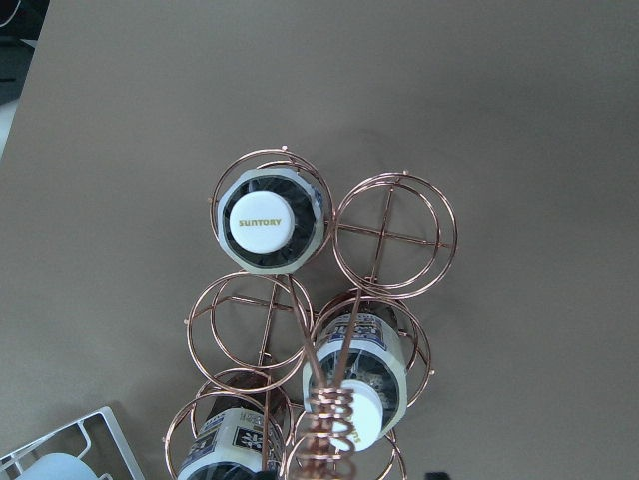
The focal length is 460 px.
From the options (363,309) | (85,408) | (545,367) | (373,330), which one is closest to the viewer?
(373,330)

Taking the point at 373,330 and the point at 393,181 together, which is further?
the point at 393,181

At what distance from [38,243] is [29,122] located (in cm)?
12.0

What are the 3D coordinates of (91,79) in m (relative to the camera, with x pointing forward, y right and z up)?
(0.453, -0.223, 0.159)

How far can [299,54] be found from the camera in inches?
17.25

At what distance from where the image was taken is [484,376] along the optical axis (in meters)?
0.436

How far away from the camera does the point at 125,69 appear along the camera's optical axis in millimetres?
450

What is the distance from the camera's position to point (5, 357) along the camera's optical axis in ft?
1.538

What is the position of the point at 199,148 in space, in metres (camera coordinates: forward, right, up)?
(0.448, -0.116, 0.091)

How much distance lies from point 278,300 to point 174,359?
11.8 cm

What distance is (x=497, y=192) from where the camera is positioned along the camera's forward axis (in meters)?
0.429

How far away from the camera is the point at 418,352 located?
437 mm

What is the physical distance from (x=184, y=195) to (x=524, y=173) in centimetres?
32.1

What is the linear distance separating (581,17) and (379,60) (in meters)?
0.184

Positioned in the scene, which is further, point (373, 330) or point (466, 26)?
point (466, 26)

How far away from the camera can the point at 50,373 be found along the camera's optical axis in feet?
1.528

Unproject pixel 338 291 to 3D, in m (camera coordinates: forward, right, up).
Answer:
(0.447, 0.018, -0.047)

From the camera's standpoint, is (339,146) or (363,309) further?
(339,146)

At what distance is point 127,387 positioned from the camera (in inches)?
18.11

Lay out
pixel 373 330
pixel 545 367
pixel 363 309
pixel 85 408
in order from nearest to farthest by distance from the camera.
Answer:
pixel 373 330 < pixel 363 309 < pixel 545 367 < pixel 85 408

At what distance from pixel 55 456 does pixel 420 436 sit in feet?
1.070

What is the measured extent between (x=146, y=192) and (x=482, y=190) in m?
0.321

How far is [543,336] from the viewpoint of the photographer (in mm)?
430
